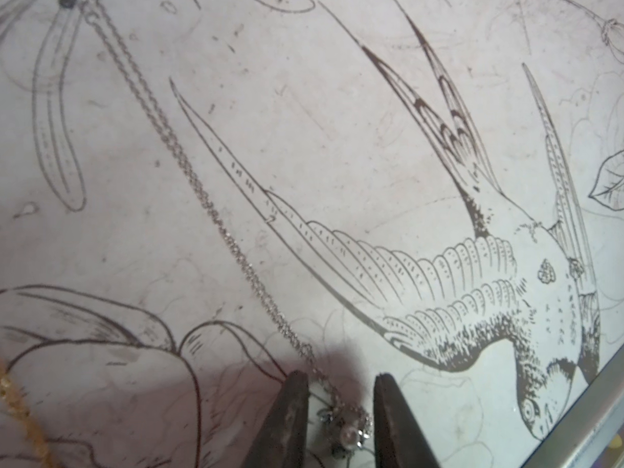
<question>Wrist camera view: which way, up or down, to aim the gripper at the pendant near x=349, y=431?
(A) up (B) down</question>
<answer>B</answer>
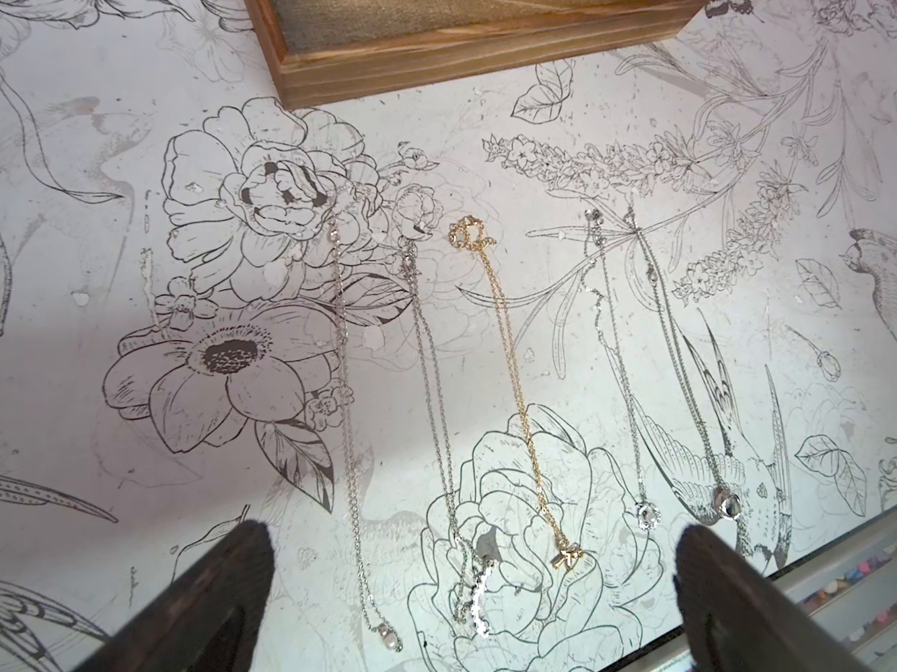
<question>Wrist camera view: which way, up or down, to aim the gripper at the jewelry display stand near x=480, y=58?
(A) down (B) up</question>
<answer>B</answer>
